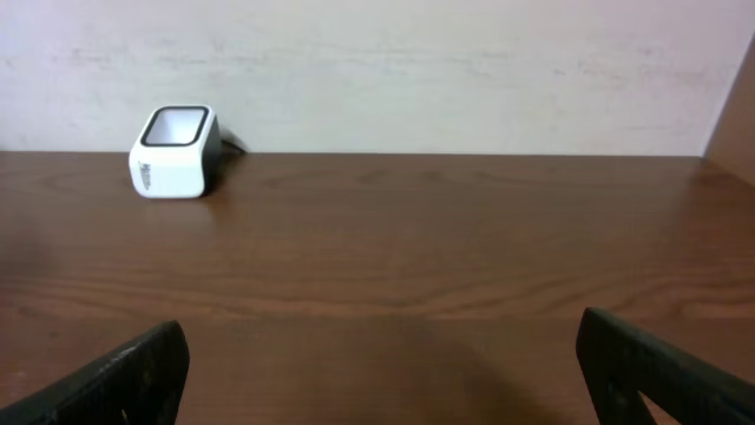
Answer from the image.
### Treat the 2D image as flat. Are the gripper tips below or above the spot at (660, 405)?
Above.

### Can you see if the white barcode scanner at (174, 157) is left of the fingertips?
Yes.

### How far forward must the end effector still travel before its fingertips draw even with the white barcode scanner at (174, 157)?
Around 358 mm.

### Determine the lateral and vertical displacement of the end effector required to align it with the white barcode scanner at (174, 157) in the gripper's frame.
Left: 237 mm; down: 57 mm.

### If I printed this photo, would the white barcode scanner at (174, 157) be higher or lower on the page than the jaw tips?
Higher.

